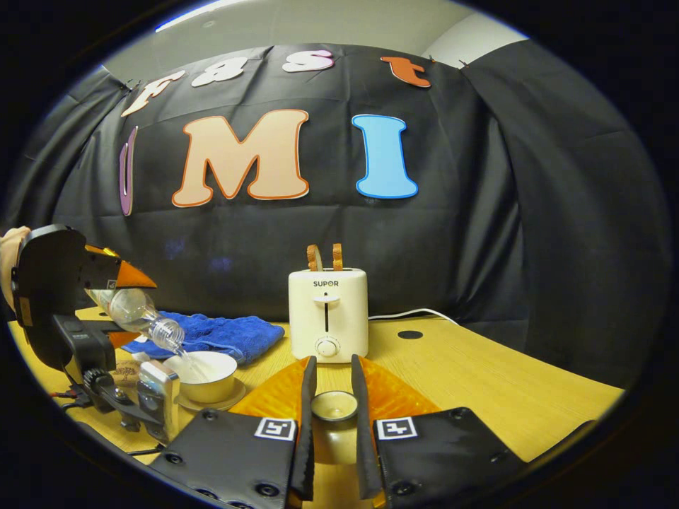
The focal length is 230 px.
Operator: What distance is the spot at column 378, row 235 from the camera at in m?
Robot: 0.577 m.
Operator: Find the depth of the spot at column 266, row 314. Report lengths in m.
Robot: 0.583 m.
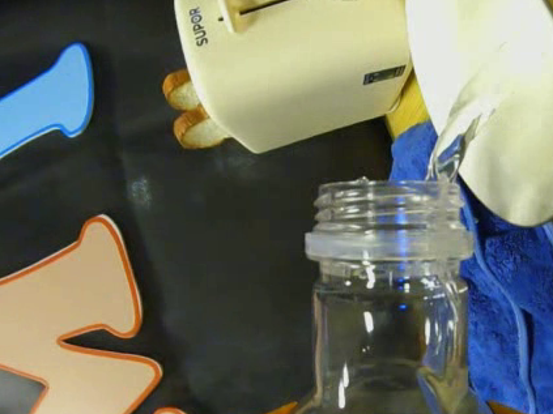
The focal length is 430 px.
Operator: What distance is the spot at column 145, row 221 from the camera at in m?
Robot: 0.452 m.
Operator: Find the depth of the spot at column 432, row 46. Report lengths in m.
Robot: 0.120 m.
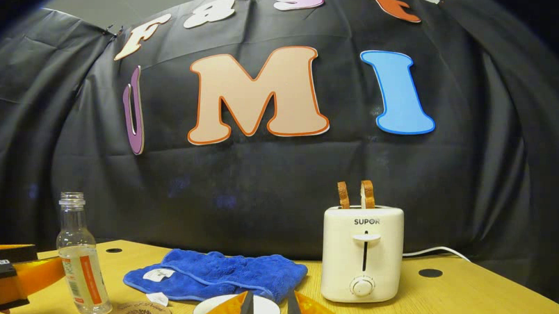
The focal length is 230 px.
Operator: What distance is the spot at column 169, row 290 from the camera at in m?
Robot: 0.289 m.
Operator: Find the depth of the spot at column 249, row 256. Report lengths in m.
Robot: 0.567 m.
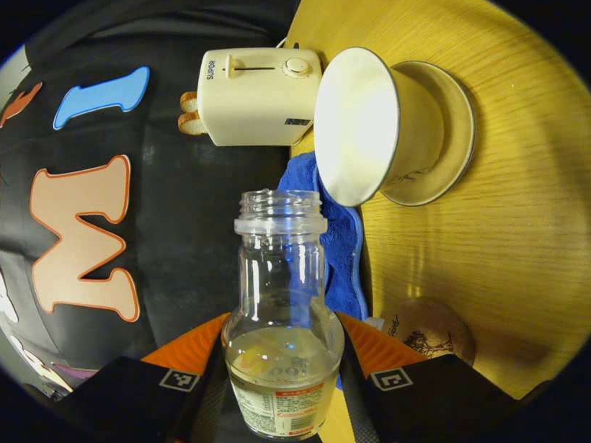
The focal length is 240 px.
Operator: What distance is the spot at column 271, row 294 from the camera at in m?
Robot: 0.085 m.
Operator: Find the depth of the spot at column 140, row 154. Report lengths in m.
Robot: 0.358 m.
